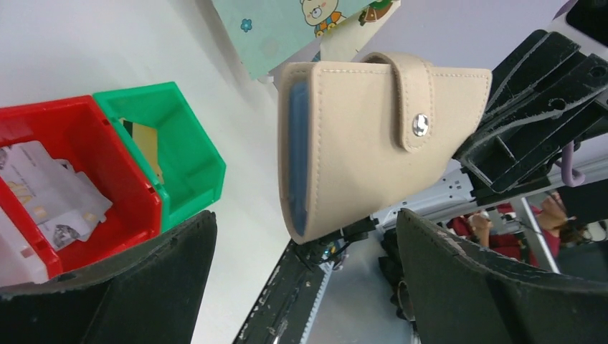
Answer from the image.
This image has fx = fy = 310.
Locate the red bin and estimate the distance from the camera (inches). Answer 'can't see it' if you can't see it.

x=50, y=201, 12.8 inches

